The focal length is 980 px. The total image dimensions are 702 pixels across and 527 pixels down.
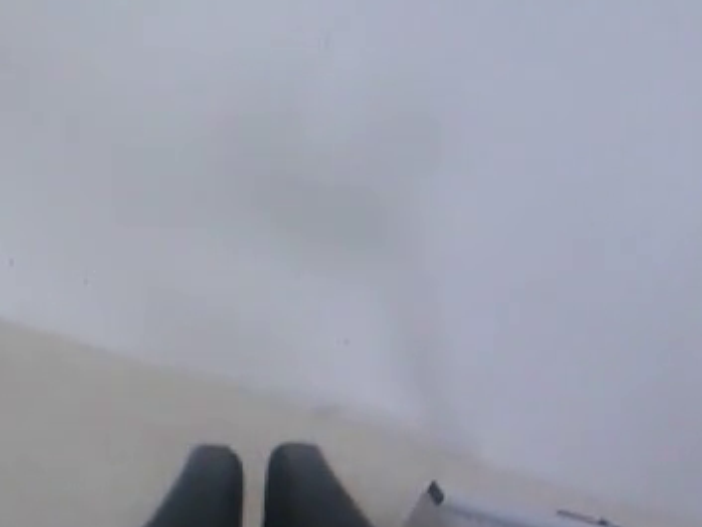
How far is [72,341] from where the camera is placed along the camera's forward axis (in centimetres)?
68.6

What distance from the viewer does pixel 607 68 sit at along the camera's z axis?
724mm

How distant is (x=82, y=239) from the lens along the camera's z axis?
66.0 centimetres

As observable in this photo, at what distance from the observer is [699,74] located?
0.74 metres

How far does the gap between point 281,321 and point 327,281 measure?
0.05m

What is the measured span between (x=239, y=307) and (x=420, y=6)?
24.6 centimetres

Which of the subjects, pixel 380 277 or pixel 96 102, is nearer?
pixel 96 102

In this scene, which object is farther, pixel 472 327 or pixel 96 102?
pixel 472 327

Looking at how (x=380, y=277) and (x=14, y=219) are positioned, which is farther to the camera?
(x=380, y=277)

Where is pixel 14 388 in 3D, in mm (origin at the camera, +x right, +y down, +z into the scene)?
(-220, 82, 625)

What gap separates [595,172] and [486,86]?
4.53 inches

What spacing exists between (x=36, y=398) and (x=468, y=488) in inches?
13.91

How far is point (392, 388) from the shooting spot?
2.593ft

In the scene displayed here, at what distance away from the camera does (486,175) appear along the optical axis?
2.416 ft

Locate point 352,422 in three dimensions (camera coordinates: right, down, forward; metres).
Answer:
(0.002, 0.129, 0.789)

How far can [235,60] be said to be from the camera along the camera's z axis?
65.0cm

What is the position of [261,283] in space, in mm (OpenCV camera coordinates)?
(-66, 15, 717)

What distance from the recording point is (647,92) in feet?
2.43

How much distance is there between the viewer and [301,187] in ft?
2.29

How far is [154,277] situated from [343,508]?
0.61m
